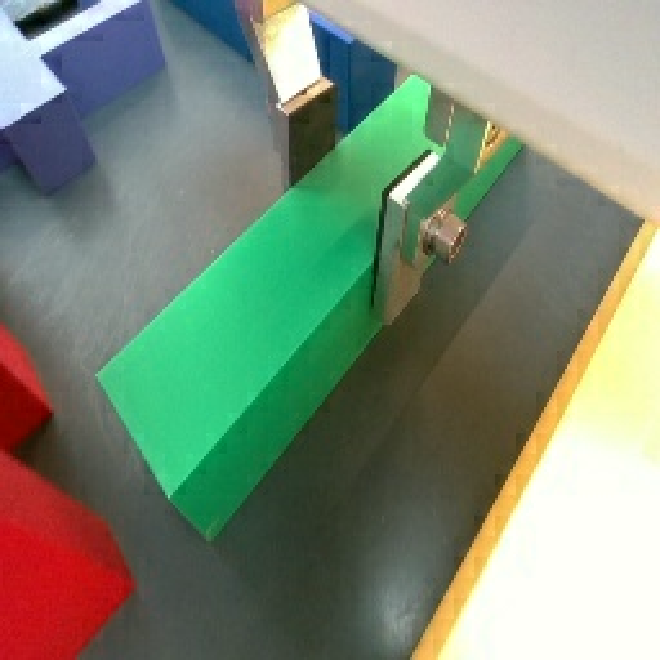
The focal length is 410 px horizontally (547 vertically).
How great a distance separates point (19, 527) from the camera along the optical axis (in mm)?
77

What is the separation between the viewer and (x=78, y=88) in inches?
8.64

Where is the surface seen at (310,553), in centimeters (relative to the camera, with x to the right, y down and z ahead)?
(-0.4, 5.1, 12.3)

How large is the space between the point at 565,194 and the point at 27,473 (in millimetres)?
217

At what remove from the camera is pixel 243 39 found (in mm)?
238

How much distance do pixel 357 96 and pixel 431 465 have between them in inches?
5.43

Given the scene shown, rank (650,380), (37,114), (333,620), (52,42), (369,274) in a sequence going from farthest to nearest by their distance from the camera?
(52,42), (37,114), (369,274), (333,620), (650,380)

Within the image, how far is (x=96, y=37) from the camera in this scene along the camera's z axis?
0.215 metres

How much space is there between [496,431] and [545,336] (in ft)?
0.126

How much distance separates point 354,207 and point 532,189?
9.6 cm

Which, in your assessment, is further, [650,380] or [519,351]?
[519,351]

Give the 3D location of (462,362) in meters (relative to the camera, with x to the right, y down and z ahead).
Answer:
(0.052, 0.008, 0.149)

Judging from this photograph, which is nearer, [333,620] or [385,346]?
[333,620]

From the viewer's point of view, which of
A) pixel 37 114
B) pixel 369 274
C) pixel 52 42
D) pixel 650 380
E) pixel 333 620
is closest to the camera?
pixel 650 380

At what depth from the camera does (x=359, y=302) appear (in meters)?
0.143

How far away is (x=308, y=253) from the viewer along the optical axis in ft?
0.458

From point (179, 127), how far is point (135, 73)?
0.158 feet

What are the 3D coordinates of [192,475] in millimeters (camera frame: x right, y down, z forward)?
(-36, 30, 111)

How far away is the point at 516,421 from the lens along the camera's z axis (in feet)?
0.454

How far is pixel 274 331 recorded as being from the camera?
0.416 ft

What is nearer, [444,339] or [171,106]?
[444,339]

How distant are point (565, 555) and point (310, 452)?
8.2cm

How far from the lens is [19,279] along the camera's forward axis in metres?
0.177
